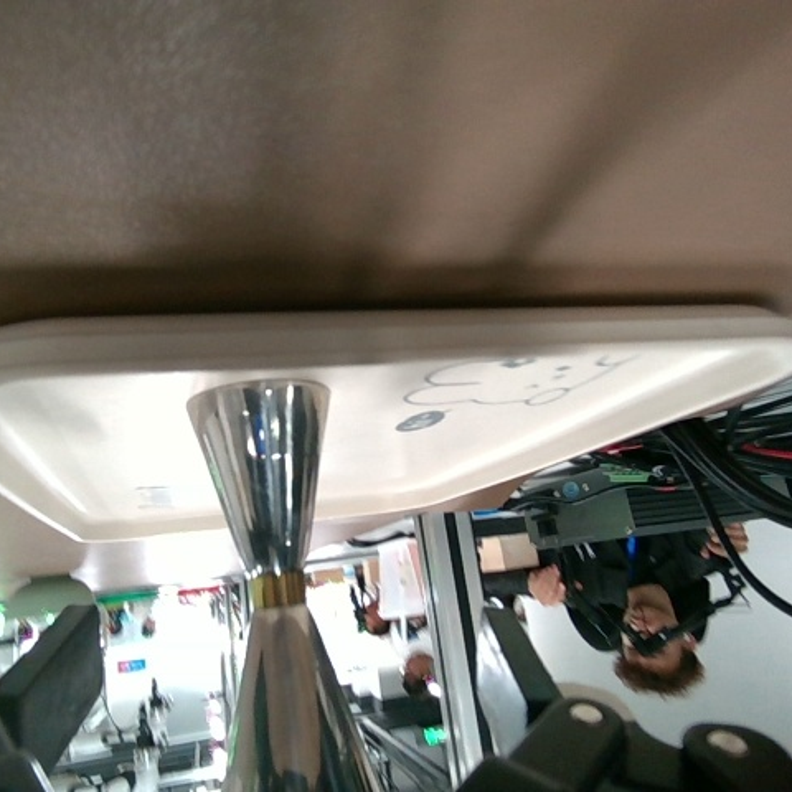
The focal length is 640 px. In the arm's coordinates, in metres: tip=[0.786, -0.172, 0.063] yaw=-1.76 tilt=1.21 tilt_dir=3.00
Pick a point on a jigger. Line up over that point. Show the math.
Jigger: pixel (294, 733)
Where the gripper would land: (283, 590)
Offset right in the picture ≈ -0.001 m
Offset up in the picture ≈ 0.015 m (measured parallel to the ground, though from here the point appears below the landing spot)
Picture right, in the arm's axes = (cos(yaw), sin(yaw)) = (cos(-1.76), sin(-1.76)) = (-0.188, -0.982)
Picture up, in the arm's axes = (-sin(yaw), cos(yaw)) = (0.982, -0.188)
Move = offset right × picture right + offset up × picture up = -0.001 × (-0.188, -0.982) + 0.015 × (0.982, -0.188) = (0.015, -0.002) m
Goal = tip + move = (0.786, -0.172) + (0.015, -0.002) = (0.801, -0.174) m
Length of the move = √(0.015² + (-0.002)²) = 0.015 m
Lined up already (within 0.02 m)? 0.015 < 0.02, so yes
